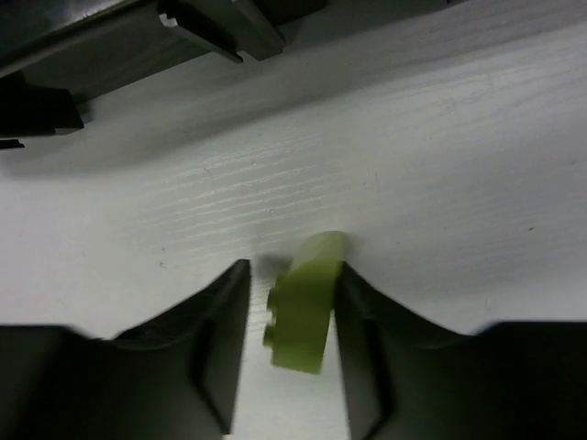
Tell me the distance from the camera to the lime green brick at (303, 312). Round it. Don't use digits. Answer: five inches
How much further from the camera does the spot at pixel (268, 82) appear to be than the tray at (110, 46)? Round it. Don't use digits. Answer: two inches
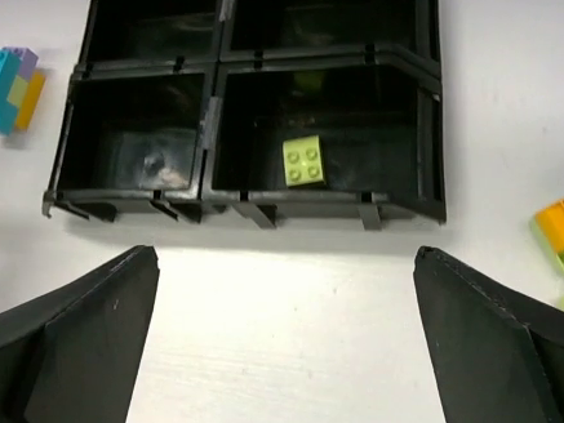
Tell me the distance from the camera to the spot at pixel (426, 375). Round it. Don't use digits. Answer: fifteen inches
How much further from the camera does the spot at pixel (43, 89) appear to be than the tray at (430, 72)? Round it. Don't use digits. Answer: six inches
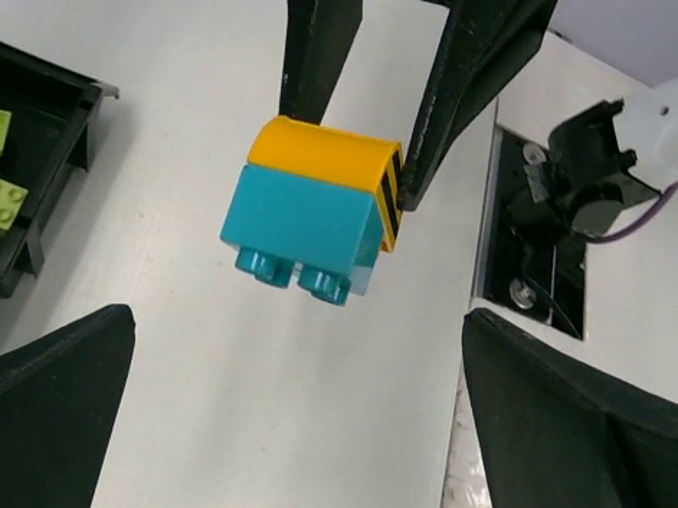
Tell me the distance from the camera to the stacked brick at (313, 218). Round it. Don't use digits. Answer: five inches
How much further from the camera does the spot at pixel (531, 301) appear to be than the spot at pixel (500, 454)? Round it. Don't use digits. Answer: sixteen inches
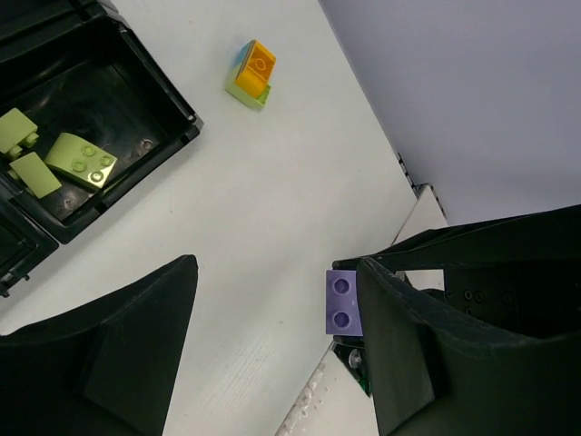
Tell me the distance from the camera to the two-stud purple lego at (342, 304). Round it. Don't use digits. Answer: seven inches
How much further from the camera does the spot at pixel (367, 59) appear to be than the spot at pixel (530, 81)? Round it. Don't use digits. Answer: four inches
